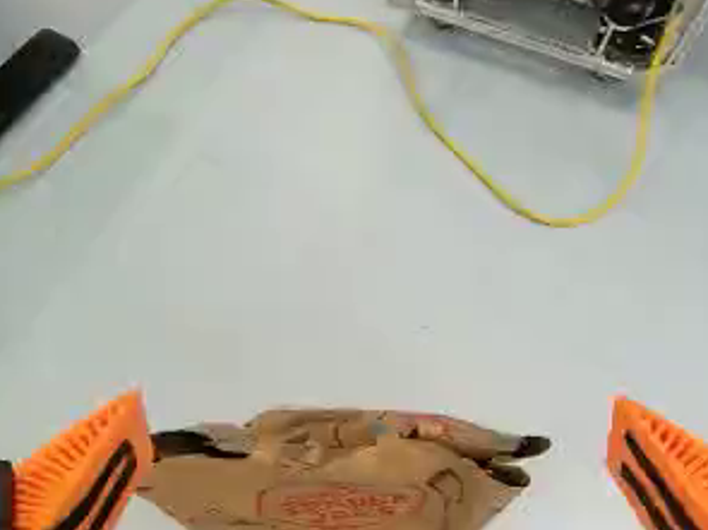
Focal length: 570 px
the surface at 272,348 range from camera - 33.8 inches
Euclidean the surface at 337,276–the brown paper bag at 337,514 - 15.1 inches
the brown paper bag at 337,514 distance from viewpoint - 24.0 inches
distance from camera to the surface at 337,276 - 35.5 inches
